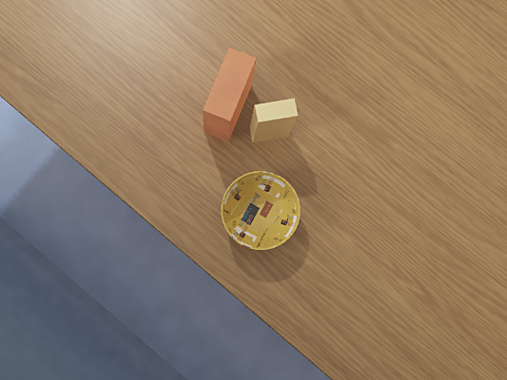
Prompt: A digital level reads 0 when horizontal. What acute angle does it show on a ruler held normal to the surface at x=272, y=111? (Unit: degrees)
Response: Around 90°.

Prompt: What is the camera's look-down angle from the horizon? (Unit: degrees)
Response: Around 81°.

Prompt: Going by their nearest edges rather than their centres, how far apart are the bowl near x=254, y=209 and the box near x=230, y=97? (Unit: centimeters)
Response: Around 7.3 centimeters.

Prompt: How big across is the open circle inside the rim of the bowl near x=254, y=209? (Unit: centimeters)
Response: Around 12.5 centimeters.

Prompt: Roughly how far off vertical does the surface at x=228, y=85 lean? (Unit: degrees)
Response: Around 90°.

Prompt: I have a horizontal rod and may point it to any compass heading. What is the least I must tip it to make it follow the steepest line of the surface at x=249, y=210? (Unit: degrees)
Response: Around 0°.

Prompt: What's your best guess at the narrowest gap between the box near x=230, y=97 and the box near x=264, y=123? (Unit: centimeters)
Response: Around 2.4 centimeters.

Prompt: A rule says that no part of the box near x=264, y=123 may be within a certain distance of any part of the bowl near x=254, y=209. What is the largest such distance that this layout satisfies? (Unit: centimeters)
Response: Around 6.2 centimeters.

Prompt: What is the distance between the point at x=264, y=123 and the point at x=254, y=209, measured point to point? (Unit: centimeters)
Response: Around 16.9 centimeters.

